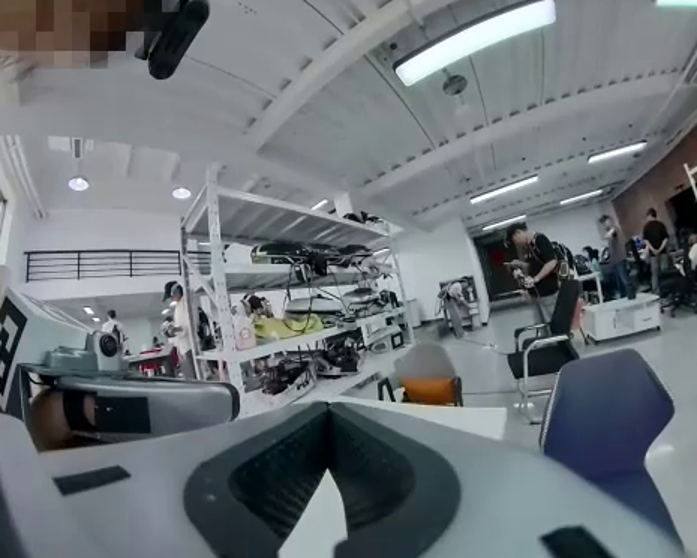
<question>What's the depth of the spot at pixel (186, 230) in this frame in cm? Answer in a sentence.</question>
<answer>In this image, the depth of the spot at pixel (186, 230) is roughly 134cm.</answer>
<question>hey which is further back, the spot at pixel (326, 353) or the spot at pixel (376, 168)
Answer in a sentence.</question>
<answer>Ranking the spot at pixel (326, 353) and the spot at pixel (376, 168) by depth, the farther comes out as the spot at pixel (376, 168).</answer>
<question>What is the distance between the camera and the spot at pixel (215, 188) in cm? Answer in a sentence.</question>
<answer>Along the camera's viewing axis, the spot at pixel (215, 188) is 102cm out.</answer>
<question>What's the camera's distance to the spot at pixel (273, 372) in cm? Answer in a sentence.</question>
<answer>The spot at pixel (273, 372) has a depth from the camera of 148cm.</answer>
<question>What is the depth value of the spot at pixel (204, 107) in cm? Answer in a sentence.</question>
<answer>From where the picture was taken, the spot at pixel (204, 107) is about 140cm away.</answer>
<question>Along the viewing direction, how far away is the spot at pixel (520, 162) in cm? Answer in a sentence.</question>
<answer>The range from the camera to the spot at pixel (520, 162) is 323cm.</answer>
